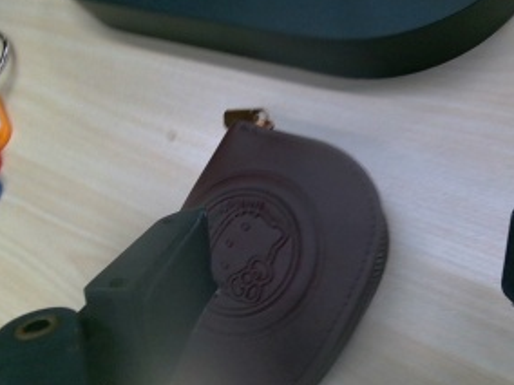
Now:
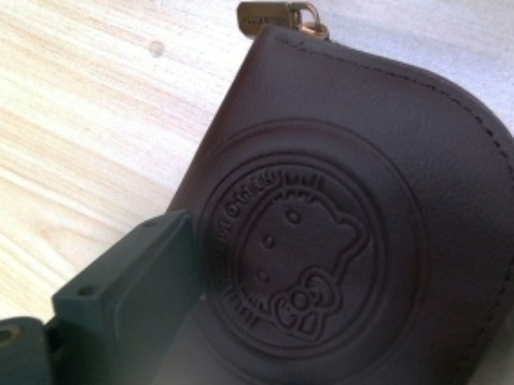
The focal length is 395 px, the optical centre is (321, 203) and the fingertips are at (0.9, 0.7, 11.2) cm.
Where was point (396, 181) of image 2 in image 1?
[305, 202]
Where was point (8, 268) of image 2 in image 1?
[41, 288]
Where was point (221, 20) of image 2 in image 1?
[214, 119]
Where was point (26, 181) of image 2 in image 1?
[67, 223]
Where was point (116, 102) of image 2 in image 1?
[140, 169]
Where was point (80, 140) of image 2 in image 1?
[111, 194]
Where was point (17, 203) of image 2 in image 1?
[58, 239]
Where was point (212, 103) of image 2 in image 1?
[203, 169]
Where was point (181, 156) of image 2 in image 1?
[178, 202]
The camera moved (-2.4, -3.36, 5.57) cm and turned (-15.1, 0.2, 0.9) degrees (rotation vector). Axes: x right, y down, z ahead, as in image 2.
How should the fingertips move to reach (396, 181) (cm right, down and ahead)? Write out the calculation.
Match in image 1: (305, 202)
Lens distortion: small
With the camera's turn undone = (305, 202) rotated by (15.1, -0.2, -0.9) degrees = (302, 96)
Parallax in x = 302 - 396 = -94 px
Pixels from centre = 302 - 321 = -19 px
Depth = (focal length * move right - pixels from centre * move ahead) / parallax = (395 * (-2.4) - (-19) * 5.57) / (-94) = (-948 - (-105.83)) / (-94) = -842.17 / (-94) = 9.0 cm
Right of the camera = (x - centre x) * depth / focal length = (396 - 321) * 9.0 / 395 = 1.7 cm
Down from the camera = (y - centre y) * depth / focal length = (181 - 203) * 9.0 / 395 = -0.5 cm
From the fingertips = (right, down, depth) - fingertips = (1.7, -0.5, 9.0) - (0.9, 0.7, 11.2) = (0.8, -1.2, -2.2) cm
Is that point where the fingertips would close? no
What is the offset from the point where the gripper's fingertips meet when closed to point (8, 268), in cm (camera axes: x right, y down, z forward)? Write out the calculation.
Match in image 1: (41, 288)
Lens distortion: small
With the camera's turn undone = (41, 288) rotated by (15.1, -0.2, -0.9) degrees = (46, 187)
Parallax in y = 187 - 268 = -81 px
Pixels from centre = 187 - 203 = -16 px
Depth = (focal length * move down - pixels from centre * move ahead) / parallax = (395 * (-3.36) - (-16) * 5.57) / (-81) = (-1327.2 - (-89.12)) / (-81) = -1238.08 / (-81) = 15.3 cm
Right of the camera: about -12.3 cm
Down from the camera: about 2.5 cm
From the fingertips = (right, down, depth) - fingertips = (-12.3, 2.5, 15.3) - (0.9, 0.7, 11.2) = (-13.2, 1.8, 4.1) cm
Is that point where the fingertips would close? no
